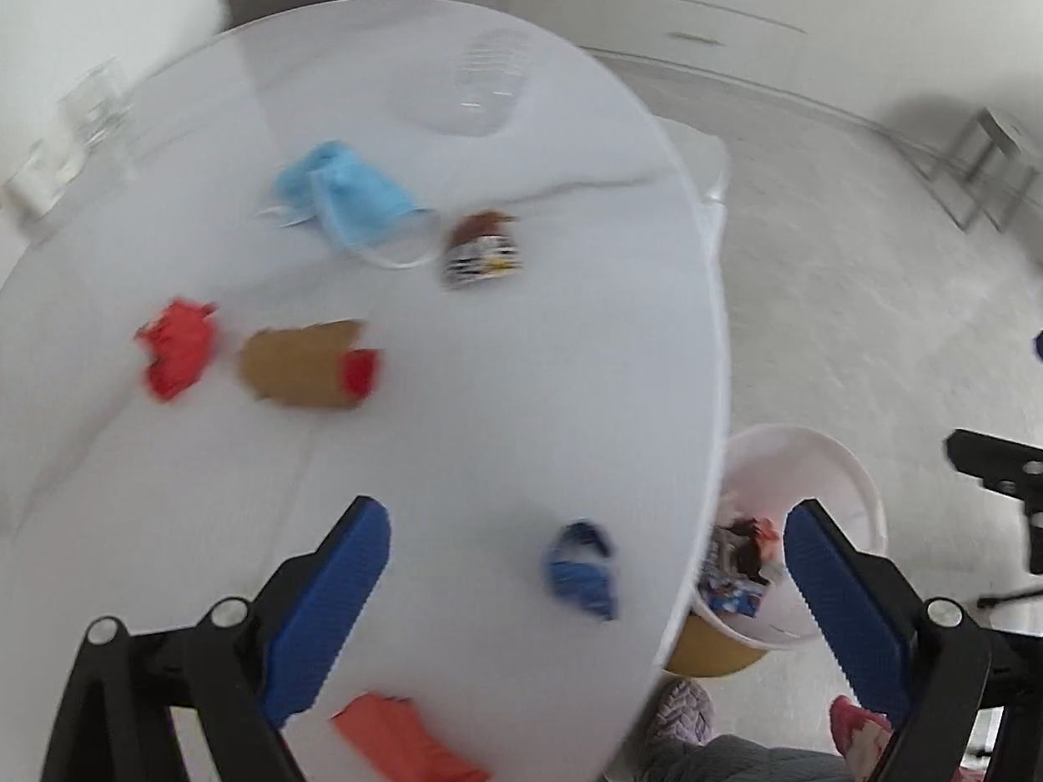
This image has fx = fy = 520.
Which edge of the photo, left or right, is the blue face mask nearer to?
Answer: left
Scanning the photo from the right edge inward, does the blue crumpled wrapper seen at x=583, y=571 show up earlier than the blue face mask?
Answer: yes
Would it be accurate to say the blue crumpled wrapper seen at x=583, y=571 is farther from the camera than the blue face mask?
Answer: no
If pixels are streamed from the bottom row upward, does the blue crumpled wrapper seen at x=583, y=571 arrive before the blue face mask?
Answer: yes
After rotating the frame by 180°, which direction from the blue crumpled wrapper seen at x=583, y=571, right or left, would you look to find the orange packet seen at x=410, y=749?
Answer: right
